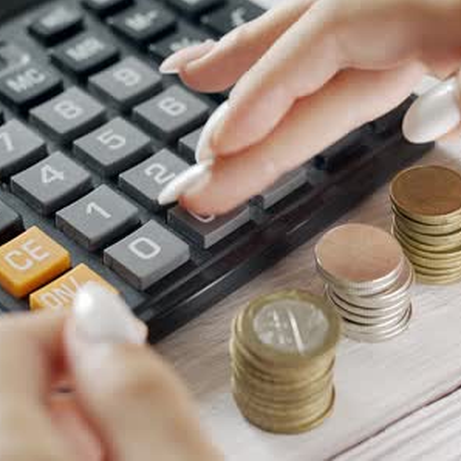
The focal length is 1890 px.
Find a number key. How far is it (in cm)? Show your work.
Position in the image: (147, 256)
Edges: (105, 263), (187, 245)
Apparent size = sqrt((187 - 105)^2 + (263 - 245)^2) = 84 px
Physical size: about 1.7 cm
Depth = focal length * physical size / apparent size = 1890 * 1.7 / 84 = 38.2 cm
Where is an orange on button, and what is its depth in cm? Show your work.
Position in the image: (65, 290)
Edges: (30, 305), (98, 274)
Apparent size = sqrt((98 - 30)^2 + (305 - 274)^2) = 75 px
Physical size: about 1.5 cm
Depth = focal length * physical size / apparent size = 1890 * 1.5 / 75 = 37.8 cm
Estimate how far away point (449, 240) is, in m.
0.39
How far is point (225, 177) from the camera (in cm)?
37.7
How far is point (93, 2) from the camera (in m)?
0.47
